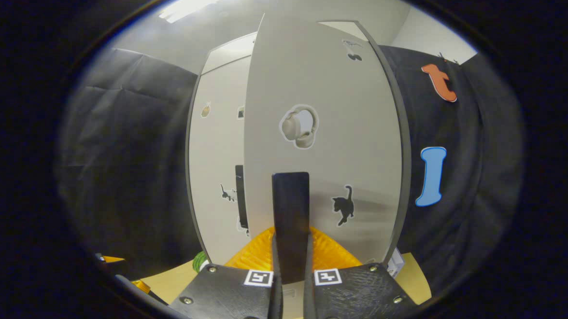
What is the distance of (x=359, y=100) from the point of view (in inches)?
6.86

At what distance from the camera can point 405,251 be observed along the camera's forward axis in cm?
45.6

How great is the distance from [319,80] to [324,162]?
12.2 centimetres

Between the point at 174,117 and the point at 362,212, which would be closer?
the point at 362,212

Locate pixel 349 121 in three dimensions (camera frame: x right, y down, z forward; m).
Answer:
(0.079, -0.053, 0.171)

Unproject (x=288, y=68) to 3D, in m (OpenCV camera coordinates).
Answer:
(0.003, -0.142, 0.178)

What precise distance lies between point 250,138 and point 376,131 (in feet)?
0.514

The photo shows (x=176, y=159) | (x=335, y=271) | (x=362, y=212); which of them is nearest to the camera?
(x=335, y=271)

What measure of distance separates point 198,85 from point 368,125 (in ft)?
1.412

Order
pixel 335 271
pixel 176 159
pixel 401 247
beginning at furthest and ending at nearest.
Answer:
1. pixel 176 159
2. pixel 401 247
3. pixel 335 271

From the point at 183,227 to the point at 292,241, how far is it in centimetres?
88.9

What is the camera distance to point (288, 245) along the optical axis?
0.386ft

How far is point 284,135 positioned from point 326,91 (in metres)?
0.086

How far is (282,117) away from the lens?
0.171 metres

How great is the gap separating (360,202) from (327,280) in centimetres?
13.1

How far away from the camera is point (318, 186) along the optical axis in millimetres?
164

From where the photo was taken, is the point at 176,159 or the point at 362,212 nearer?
the point at 362,212

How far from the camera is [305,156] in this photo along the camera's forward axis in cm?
16.8

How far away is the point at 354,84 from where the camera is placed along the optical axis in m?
0.176

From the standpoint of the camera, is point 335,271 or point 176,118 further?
point 176,118

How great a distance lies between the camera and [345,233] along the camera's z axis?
0.157 m

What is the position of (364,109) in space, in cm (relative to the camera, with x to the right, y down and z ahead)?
(10.4, -7.6, 17.3)

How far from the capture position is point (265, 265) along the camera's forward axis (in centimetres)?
7.5
